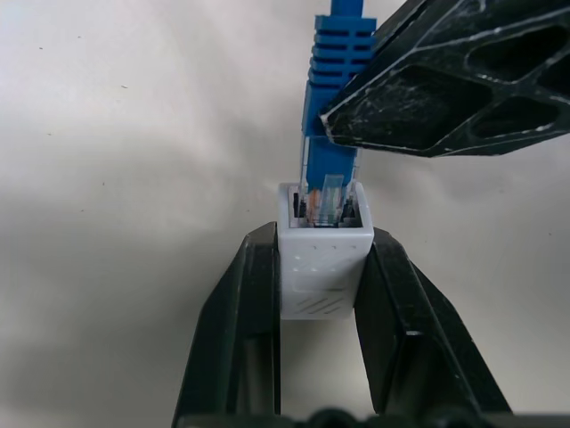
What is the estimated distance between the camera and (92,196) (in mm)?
109

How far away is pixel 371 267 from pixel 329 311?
19mm

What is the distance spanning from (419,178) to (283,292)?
7.0 centimetres

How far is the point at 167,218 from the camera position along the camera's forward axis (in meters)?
0.11

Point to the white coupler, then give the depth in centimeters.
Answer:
[325,268], 8.0 centimeters

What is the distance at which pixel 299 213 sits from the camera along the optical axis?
8.1 cm

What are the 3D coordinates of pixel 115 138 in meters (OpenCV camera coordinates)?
(-0.056, -0.026, 0.116)

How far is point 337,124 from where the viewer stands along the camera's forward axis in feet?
0.22

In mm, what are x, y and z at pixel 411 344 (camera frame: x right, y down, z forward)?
(22, 23, 62)

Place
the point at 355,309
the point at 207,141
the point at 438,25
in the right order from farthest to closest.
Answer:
the point at 207,141 → the point at 355,309 → the point at 438,25

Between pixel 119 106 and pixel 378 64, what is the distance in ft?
0.31

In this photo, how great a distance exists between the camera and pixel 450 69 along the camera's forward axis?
0.205 feet

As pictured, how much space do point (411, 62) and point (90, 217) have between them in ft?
0.32

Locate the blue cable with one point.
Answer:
(334,54)

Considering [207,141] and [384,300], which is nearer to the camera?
[384,300]

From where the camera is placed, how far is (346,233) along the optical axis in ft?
0.25

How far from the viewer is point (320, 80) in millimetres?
65

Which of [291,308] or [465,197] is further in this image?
[465,197]

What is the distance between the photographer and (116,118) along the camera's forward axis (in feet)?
0.39
